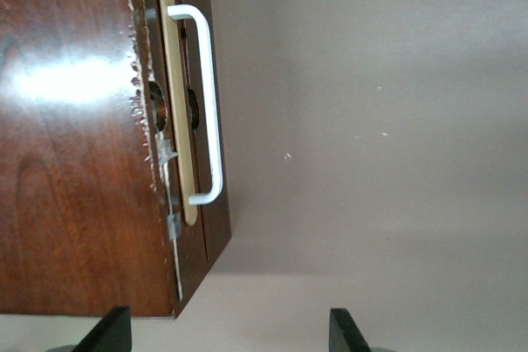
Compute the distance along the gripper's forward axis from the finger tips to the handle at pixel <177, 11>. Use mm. Close to 127 mm.
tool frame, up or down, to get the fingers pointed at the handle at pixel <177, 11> Shift up.
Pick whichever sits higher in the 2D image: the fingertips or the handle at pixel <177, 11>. The handle at pixel <177, 11> is higher in the 2D image.
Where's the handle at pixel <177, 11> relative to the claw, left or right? It's left for the handle at pixel <177, 11>.
